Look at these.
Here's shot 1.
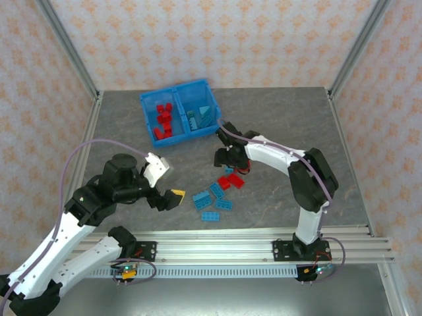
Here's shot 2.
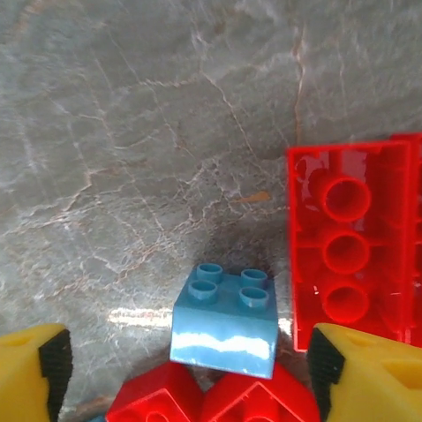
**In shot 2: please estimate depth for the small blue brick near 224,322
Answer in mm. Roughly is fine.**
103 mm

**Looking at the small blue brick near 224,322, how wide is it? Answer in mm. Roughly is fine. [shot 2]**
31 mm

